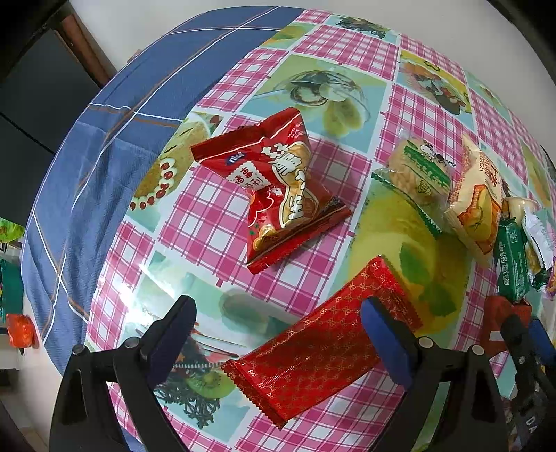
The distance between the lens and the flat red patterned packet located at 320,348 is 10.9 cm.
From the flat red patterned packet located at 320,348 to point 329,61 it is 26.6 cm.
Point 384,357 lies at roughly 7.7 cm from the camera.
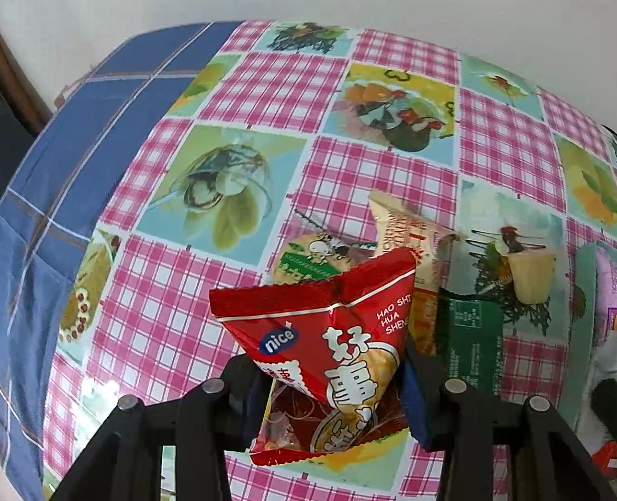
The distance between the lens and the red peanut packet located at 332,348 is 8.3 cm.
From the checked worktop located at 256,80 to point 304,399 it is 28.9 cm.
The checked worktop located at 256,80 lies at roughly 26.3 cm from the camera.
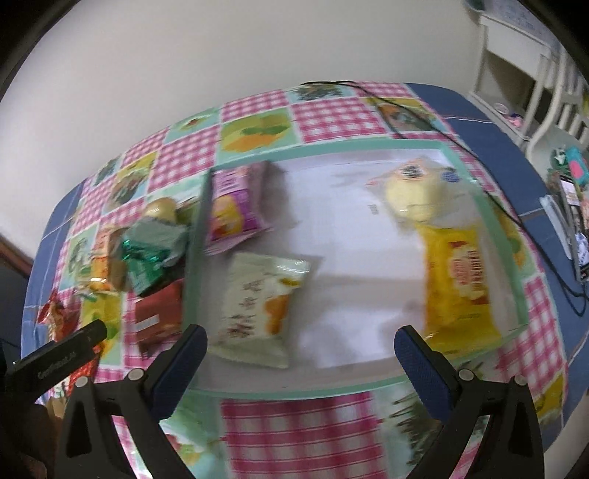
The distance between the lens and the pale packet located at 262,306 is 16.2 cm.
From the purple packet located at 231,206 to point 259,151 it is 12.7 cm.
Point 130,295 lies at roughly 20.7 cm from the camera.
